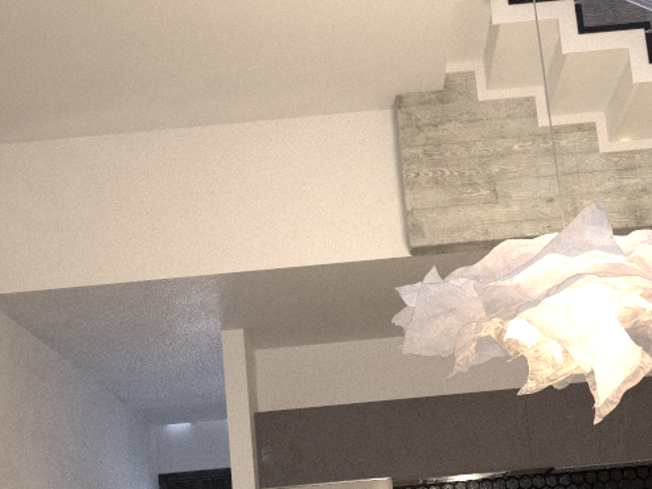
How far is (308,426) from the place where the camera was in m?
7.43

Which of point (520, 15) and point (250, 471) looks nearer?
point (520, 15)

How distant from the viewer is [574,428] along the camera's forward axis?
734cm

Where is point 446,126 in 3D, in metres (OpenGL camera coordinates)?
(0.62, 0.60, -6.15)

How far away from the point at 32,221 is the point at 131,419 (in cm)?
370

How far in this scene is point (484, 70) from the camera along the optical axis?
244 inches

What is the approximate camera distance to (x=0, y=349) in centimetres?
640

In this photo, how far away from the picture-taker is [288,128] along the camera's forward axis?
20.9 feet

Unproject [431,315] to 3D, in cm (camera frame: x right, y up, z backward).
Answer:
(30, -20, -331)

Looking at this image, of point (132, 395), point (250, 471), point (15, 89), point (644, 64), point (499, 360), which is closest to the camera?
point (644, 64)

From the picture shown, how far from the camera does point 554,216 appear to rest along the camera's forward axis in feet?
19.6

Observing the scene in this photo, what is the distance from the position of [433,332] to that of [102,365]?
4.93 meters

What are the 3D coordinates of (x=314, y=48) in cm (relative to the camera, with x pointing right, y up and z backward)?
(-5, 91, -566)

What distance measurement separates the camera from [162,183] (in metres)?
6.32

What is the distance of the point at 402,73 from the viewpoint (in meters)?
5.99

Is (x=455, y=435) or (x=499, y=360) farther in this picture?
(x=499, y=360)

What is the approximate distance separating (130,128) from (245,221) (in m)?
0.79

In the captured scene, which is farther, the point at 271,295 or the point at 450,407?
the point at 450,407

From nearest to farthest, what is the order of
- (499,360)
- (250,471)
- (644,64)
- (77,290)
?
(644,64), (77,290), (250,471), (499,360)

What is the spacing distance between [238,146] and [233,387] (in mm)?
1659

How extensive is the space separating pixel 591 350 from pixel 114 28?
297cm

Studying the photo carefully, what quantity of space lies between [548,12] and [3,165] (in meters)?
2.96

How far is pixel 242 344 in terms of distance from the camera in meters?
7.32
